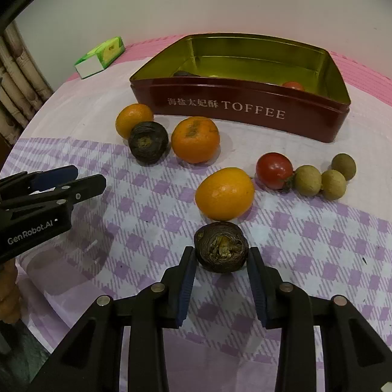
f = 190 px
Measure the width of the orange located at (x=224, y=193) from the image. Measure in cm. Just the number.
3.9
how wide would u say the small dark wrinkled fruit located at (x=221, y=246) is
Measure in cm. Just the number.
3.3
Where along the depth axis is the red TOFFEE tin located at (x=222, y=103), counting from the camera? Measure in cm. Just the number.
15.9
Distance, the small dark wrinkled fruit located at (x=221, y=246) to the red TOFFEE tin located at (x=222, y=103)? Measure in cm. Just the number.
13.1
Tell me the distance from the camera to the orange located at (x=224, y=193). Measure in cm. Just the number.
11.4
